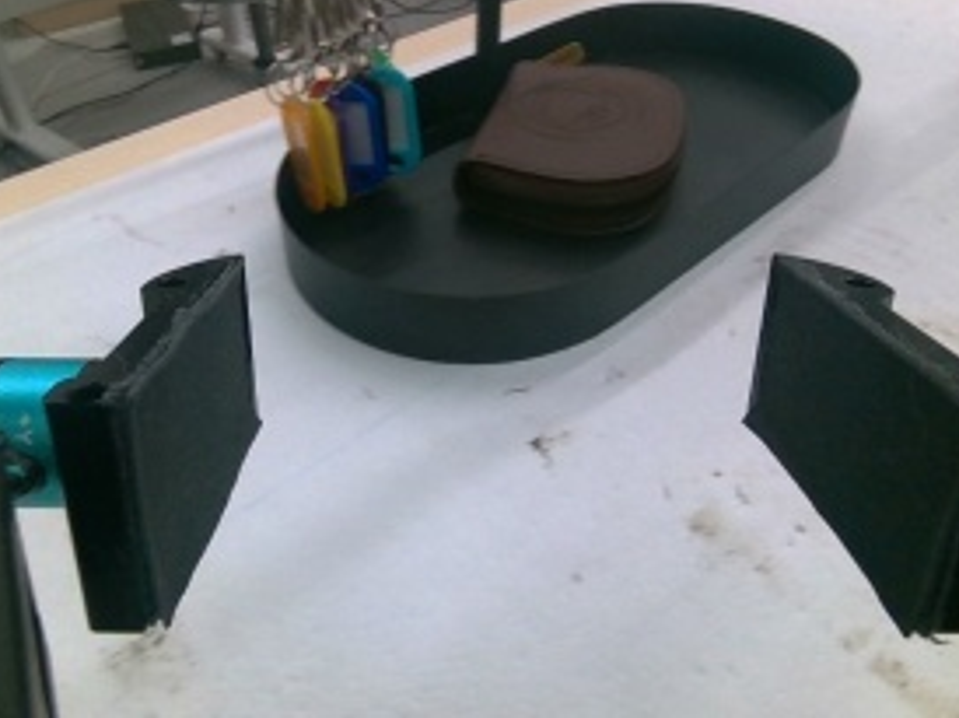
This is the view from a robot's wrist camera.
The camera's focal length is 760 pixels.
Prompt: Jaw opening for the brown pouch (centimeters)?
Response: 8.6 centimetres

